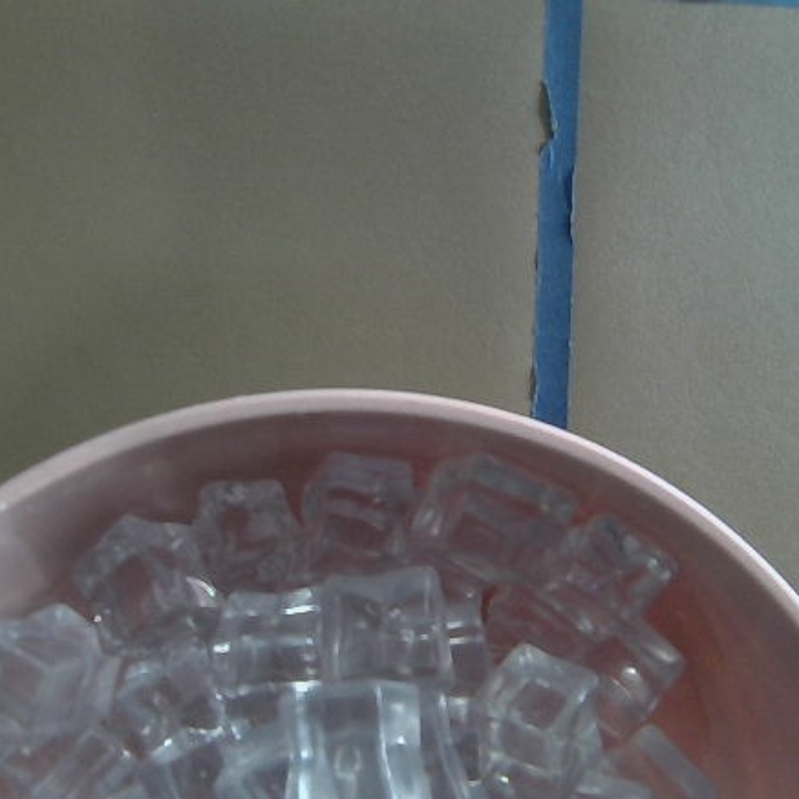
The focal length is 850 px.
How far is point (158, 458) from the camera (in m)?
0.147
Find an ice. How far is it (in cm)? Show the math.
Pixel: (536, 717)
Opposite edges: (509, 792), (567, 661)
Span in pixels = √((567 - 509)² + (792 - 661)²) = 143 px
Physical span ≈ 3.0 cm
Depth = focal length × physical span / span in pixels = 850 × 3.0 / 143 = 17.8 cm
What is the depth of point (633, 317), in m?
0.236
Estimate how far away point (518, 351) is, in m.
0.235
